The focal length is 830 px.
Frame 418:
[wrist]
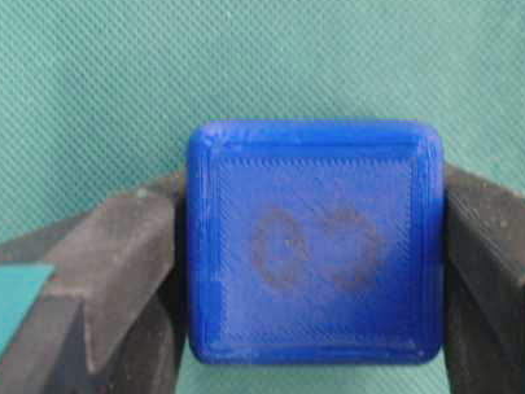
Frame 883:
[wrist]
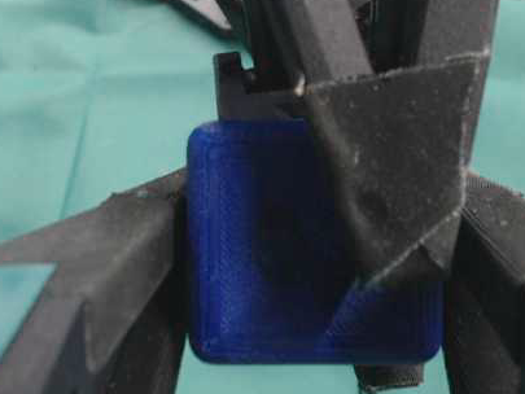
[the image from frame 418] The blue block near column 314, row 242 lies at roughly 0.13 metres from the camera.
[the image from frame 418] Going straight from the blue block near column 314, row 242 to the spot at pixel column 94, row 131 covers 0.07 metres.
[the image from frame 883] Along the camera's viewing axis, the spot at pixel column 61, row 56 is 0.63 metres out.
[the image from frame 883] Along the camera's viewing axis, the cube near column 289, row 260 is 0.13 metres out.
